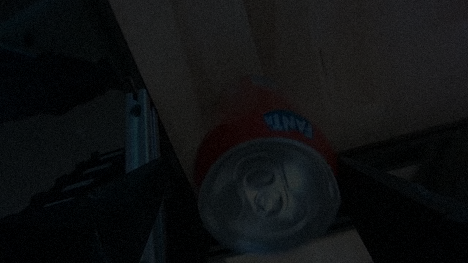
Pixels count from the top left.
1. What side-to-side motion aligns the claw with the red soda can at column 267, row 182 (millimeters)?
3 mm to the right
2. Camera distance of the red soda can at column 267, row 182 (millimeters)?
roughly 89 mm
